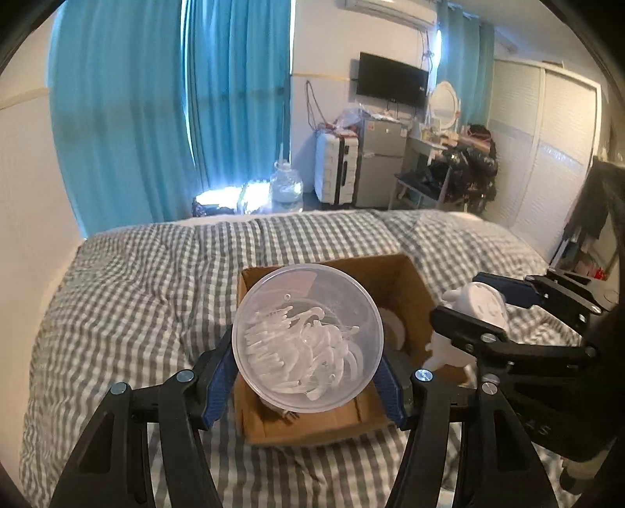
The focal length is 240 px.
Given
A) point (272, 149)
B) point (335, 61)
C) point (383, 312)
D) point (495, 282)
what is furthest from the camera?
point (272, 149)

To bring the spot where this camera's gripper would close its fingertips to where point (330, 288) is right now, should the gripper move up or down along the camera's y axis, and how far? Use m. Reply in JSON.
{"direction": "up", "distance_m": 0.026}

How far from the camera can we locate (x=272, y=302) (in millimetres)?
98

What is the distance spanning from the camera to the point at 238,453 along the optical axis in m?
0.191

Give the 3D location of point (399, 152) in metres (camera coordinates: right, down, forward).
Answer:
(0.809, -0.967, 1.749)

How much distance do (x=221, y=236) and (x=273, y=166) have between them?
189.5 cm

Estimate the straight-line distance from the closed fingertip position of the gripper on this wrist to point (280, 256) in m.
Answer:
0.302

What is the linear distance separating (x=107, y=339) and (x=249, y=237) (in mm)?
323

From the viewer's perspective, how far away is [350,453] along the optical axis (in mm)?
216

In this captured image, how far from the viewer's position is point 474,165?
105.1 centimetres

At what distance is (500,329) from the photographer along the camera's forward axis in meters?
0.087

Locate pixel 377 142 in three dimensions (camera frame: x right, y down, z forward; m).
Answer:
(0.593, -0.998, 1.667)

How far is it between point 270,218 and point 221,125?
1822mm

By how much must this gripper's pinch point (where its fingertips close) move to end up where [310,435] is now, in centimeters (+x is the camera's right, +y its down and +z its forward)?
(0.6, 9.4, 2.2)

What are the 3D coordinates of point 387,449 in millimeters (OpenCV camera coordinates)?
(101, 217, 213)

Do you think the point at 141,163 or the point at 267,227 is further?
the point at 141,163

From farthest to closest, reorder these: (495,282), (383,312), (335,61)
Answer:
1. (335,61)
2. (383,312)
3. (495,282)

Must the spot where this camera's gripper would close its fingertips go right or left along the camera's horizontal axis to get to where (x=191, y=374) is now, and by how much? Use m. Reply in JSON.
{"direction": "left", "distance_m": 0.038}

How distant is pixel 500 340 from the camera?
0.083 m

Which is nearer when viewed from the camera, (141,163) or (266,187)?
(141,163)

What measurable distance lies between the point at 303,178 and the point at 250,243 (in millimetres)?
1911

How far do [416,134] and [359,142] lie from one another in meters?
0.667

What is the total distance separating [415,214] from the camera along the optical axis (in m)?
0.508

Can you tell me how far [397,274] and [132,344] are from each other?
1.216 feet

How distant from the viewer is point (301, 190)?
1.650 metres

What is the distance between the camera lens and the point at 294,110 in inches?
69.66

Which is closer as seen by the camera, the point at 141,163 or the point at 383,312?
the point at 383,312
